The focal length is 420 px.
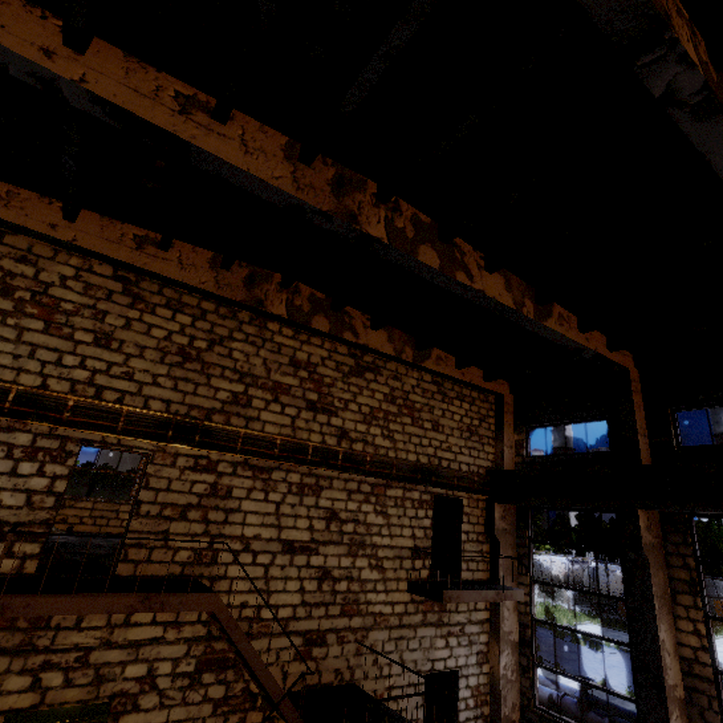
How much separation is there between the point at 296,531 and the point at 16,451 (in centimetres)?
558

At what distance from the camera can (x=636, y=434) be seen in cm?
1067

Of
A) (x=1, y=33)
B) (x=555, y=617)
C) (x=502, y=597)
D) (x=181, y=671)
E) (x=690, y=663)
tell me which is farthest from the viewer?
(x=555, y=617)

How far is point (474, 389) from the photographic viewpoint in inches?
572

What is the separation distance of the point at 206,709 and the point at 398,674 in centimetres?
457

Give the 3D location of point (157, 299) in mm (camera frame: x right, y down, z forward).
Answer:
(-4467, -1404, 9610)

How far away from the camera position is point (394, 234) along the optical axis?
24.4ft

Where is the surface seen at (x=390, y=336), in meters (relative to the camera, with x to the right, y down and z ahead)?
(0.91, -0.77, 12.50)

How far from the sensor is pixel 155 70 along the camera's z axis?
5661mm

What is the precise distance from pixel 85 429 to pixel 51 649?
3561 mm

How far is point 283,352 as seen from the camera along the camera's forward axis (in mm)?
10962

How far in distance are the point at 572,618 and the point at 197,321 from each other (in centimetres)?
3735

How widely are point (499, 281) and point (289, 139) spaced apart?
196 inches

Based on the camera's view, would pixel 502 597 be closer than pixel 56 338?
No

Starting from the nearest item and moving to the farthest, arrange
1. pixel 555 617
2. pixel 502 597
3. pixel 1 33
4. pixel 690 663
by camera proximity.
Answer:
pixel 1 33, pixel 690 663, pixel 502 597, pixel 555 617

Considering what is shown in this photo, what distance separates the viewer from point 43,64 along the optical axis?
16.2 feet

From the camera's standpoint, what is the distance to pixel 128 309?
30.4 feet

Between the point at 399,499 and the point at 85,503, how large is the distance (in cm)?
1155

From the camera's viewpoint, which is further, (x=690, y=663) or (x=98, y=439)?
(x=690, y=663)

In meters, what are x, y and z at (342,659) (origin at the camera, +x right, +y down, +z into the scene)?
(-0.37, 6.78, 10.09)

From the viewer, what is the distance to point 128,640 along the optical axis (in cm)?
812

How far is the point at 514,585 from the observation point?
1294cm
